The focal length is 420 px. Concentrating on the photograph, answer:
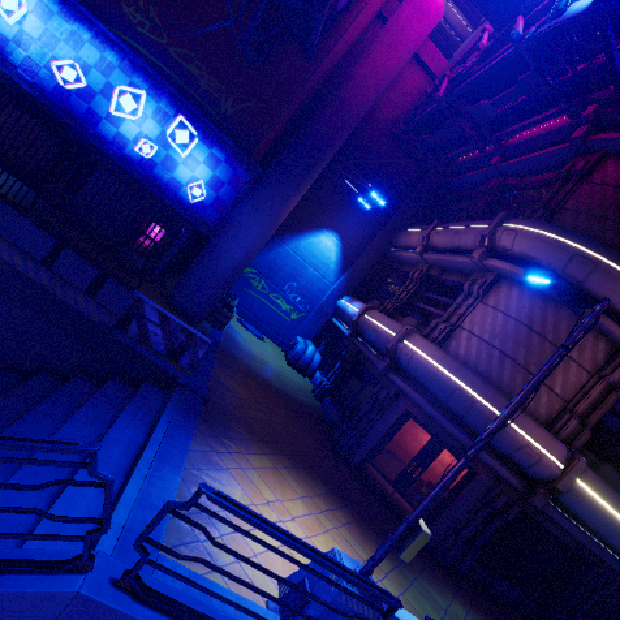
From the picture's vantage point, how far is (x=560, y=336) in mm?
11211

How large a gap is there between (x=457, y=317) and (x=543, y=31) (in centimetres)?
755

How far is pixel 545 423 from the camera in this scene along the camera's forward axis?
11.1 m

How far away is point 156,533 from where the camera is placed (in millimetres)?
4983

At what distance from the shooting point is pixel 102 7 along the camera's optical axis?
1476cm

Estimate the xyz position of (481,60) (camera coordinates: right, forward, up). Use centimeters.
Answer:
(633, 1604, 905)

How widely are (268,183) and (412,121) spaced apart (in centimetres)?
834

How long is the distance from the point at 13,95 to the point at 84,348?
5.00m

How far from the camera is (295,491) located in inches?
343

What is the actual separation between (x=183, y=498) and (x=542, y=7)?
15814 mm

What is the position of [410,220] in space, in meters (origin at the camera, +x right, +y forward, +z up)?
(5.55, 23.07, 4.74)

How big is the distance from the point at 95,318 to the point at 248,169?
8.32 m

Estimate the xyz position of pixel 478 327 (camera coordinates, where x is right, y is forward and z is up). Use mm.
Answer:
(5161, 12501, -578)

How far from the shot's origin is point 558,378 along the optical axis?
36.4ft

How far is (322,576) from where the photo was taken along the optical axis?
3965mm

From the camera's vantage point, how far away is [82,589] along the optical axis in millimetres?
3437

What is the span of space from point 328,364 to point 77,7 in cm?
1607

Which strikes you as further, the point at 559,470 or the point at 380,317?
the point at 380,317

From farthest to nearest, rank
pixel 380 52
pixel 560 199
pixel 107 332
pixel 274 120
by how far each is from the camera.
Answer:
pixel 380 52 > pixel 274 120 > pixel 560 199 > pixel 107 332

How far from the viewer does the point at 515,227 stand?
12447 mm

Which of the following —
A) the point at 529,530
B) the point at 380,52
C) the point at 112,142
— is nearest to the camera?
the point at 529,530

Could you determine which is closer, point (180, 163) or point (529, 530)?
point (529, 530)

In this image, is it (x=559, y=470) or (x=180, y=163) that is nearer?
(x=559, y=470)
